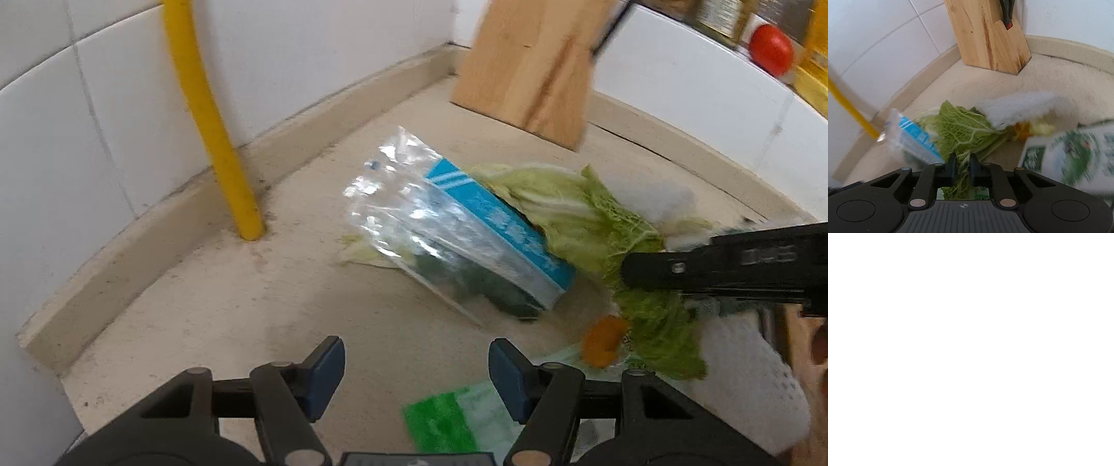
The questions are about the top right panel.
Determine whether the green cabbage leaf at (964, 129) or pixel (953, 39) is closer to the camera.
the green cabbage leaf at (964, 129)
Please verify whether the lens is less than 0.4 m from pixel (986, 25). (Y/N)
Y
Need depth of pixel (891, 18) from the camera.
approximately 26.1 cm
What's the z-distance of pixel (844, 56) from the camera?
approximately 22.1 cm
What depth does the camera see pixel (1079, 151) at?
approximately 9.2 cm
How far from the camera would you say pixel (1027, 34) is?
approximately 30.3 cm
